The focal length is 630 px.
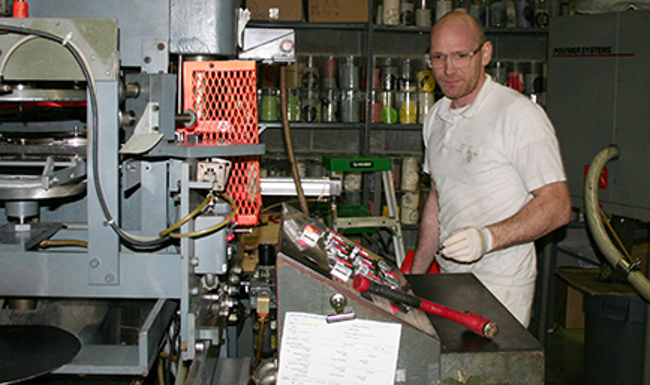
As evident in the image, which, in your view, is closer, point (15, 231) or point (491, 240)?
point (15, 231)

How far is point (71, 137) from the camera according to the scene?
56.3 inches

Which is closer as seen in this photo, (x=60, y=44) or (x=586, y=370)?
(x=60, y=44)

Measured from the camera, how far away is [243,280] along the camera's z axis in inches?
54.7

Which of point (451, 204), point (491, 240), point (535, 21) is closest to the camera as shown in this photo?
point (491, 240)

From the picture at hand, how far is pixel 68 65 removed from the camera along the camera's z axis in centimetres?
105

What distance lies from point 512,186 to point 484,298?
0.71m

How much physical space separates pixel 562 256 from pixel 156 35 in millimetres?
3822

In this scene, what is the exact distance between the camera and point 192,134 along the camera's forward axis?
1.27m

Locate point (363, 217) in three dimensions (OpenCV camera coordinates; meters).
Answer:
(0.19, 0.13, 3.19)

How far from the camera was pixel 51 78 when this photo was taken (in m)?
1.06

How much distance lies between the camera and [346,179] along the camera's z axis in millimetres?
3834

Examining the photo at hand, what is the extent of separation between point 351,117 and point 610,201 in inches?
65.4

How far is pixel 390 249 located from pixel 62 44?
3015 millimetres

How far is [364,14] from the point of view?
3706 millimetres

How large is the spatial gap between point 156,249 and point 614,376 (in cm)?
219

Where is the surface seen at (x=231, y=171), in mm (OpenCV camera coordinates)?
(-202, -46, 1377)

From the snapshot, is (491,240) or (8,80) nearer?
(8,80)

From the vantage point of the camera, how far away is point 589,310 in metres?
2.74

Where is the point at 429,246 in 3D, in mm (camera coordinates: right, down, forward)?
(328, 169, 1995)

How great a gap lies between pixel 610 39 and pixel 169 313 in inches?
87.4

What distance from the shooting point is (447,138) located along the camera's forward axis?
6.23ft

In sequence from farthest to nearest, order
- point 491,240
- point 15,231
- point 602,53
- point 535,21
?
point 535,21, point 602,53, point 491,240, point 15,231
